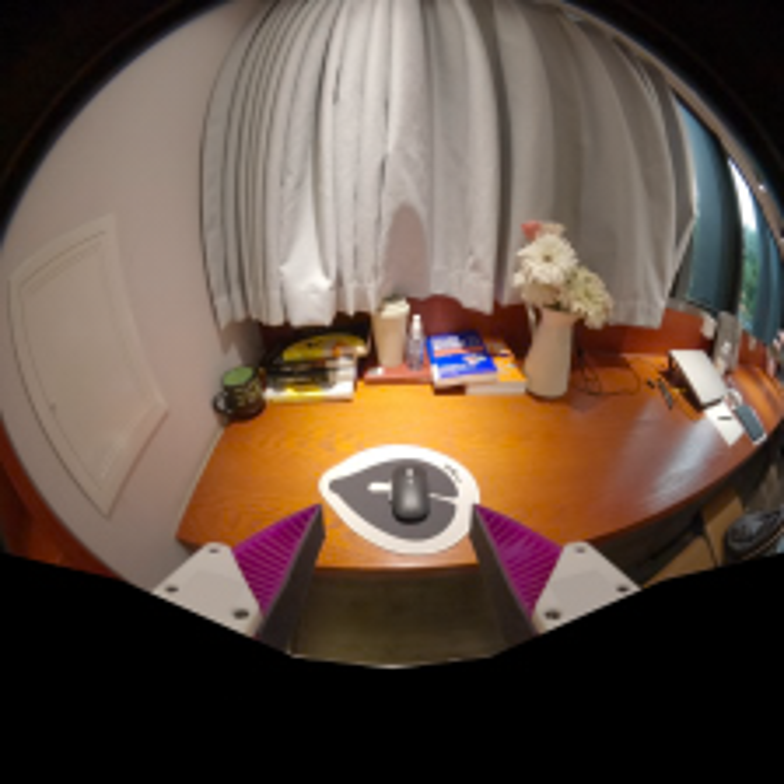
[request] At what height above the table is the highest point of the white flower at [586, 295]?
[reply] 306 mm.
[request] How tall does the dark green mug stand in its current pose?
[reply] 100 mm.
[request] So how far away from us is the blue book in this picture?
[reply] 728 mm.
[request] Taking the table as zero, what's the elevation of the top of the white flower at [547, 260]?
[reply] 362 mm.
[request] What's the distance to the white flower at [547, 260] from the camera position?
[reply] 482 mm.
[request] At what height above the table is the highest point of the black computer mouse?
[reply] 35 mm.
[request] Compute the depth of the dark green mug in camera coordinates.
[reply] 603 mm.
